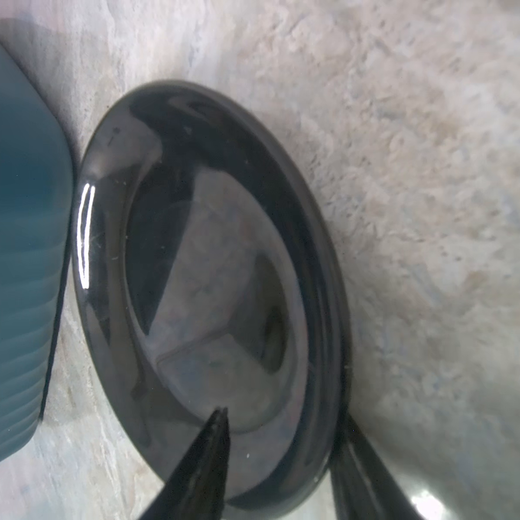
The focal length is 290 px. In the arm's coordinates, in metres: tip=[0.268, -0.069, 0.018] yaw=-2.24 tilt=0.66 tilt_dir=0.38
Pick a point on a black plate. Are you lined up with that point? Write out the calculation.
Black plate: at (212, 300)
Where the gripper would land if lowered vertically: (308, 407)
Error right in the image ≈ -0.038 m
Error up in the image ≈ 0.034 m
Image right, in the arm's axes = (cos(yaw), sin(yaw)) = (cos(-2.24), sin(-2.24)) = (-0.620, -0.784)
Image up, in the arm's axes = (-sin(yaw), cos(yaw)) = (0.784, -0.620)
Move = error right * image right + error up * image up = -0.038 * (-0.620, -0.784) + 0.034 * (0.784, -0.620) = (0.050, 0.009) m
Target = tip + move = (0.268, -0.069) + (0.050, 0.009) = (0.318, -0.060) m
Length of the move = sqrt(0.050^2 + 0.009^2) = 0.051 m
Lined up (within 0.02 m)? 0.051 >= 0.02, so no
